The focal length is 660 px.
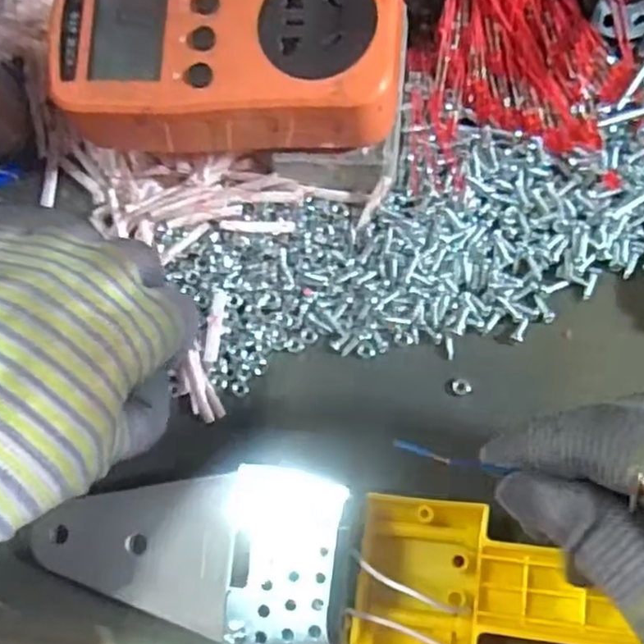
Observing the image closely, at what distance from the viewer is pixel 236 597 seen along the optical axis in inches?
9.38

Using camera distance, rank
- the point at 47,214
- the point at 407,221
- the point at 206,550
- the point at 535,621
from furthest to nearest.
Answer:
1. the point at 47,214
2. the point at 407,221
3. the point at 206,550
4. the point at 535,621

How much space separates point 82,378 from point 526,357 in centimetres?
17.5

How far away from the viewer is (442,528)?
249 millimetres

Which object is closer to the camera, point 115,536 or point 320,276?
point 115,536

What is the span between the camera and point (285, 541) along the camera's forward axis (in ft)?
0.795

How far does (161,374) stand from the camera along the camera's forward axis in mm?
282

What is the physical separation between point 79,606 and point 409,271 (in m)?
0.199

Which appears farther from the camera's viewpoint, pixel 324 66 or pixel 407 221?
pixel 407 221

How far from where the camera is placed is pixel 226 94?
9.73 inches

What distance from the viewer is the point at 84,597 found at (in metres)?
0.263

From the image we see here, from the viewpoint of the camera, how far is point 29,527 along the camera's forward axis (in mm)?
263

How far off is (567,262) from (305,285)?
0.362ft

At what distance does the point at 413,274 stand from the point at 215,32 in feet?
0.371

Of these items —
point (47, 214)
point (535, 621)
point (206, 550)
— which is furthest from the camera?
point (47, 214)

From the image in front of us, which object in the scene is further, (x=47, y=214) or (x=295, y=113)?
(x=47, y=214)

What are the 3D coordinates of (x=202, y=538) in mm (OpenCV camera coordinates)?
(-48, 87, 250)

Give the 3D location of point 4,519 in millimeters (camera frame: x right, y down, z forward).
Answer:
(-101, 63, 202)

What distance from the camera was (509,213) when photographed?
28.8cm

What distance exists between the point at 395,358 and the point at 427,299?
1.10 inches

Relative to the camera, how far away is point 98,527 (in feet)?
0.854

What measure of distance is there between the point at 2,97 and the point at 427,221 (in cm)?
19.5

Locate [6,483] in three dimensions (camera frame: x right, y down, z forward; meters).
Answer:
(-0.097, 0.051, 0.198)
